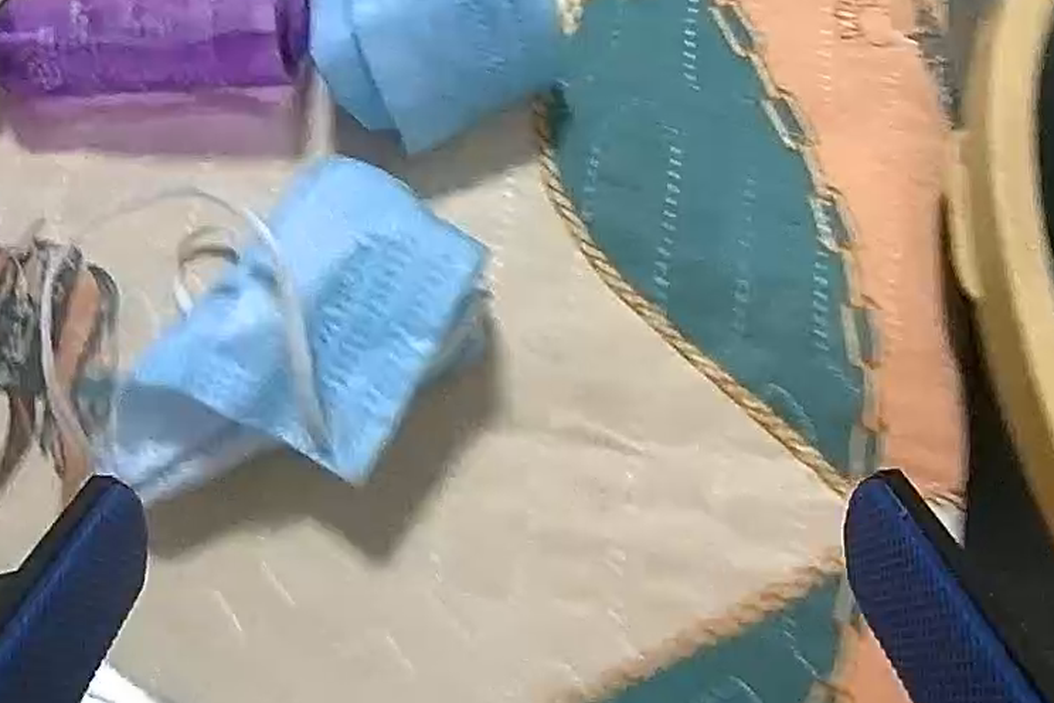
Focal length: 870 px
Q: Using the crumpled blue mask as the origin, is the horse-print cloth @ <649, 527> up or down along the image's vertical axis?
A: down
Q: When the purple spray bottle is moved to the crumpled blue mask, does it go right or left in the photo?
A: right
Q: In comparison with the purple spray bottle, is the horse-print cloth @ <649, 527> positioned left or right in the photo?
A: right
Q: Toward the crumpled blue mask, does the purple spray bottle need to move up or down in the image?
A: down
